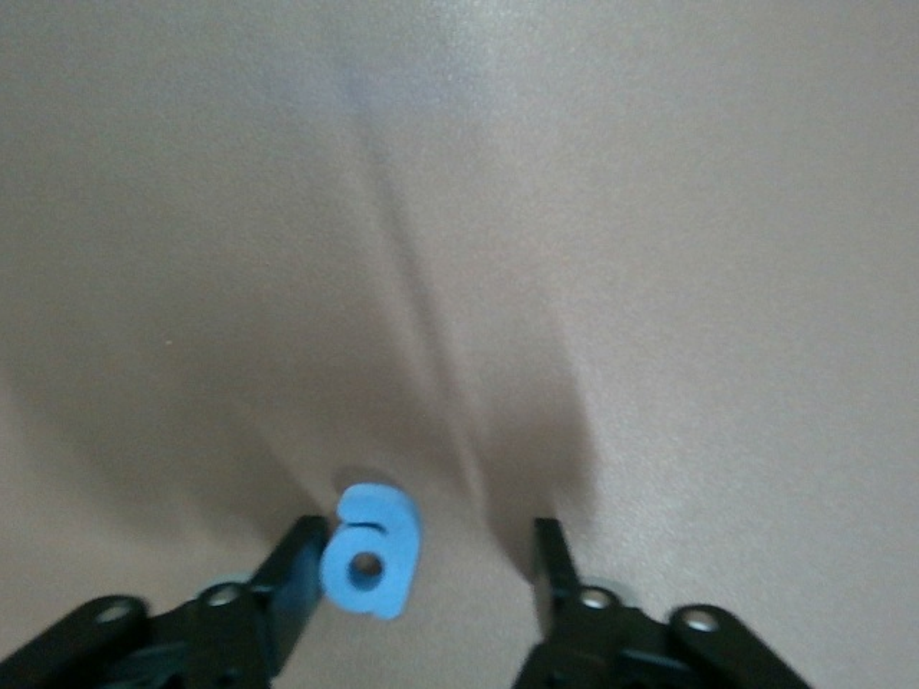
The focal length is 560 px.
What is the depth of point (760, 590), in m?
0.156
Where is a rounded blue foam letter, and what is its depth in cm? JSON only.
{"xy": [368, 563], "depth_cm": 15.2}
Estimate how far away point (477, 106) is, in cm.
13.8
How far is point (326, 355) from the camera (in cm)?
14.6
